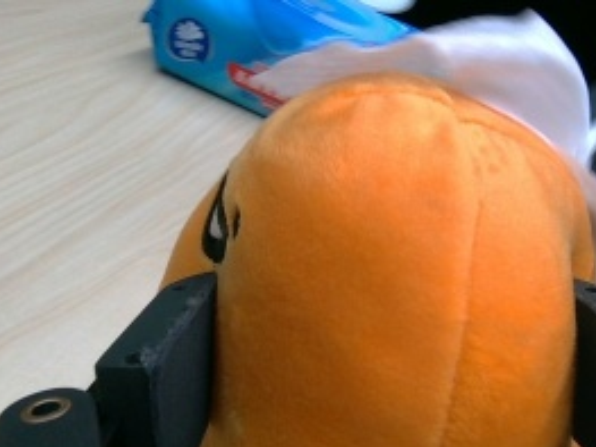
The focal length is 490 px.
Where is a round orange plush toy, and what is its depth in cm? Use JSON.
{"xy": [390, 221], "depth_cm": 7.1}
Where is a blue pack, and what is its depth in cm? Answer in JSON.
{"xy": [220, 39], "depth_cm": 31.4}
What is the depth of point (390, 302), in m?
0.070
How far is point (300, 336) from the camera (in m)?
0.073
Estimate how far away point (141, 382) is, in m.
0.062
